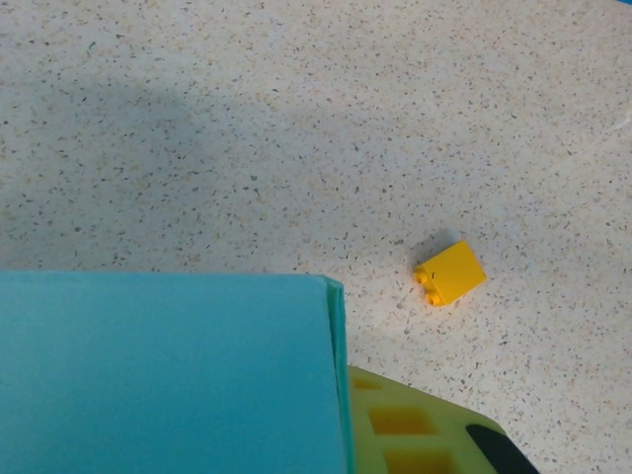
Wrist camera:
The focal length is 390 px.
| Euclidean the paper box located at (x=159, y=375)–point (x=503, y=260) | 283 mm. |
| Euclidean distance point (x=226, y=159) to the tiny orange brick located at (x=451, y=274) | 168 mm. |
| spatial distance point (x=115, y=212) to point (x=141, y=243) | 25 mm. |
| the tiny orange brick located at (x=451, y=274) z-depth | 257 mm. |
